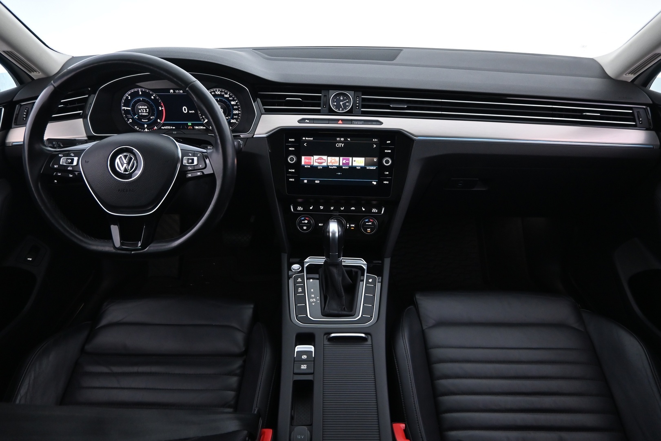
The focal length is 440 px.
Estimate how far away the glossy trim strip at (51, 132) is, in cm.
92.2
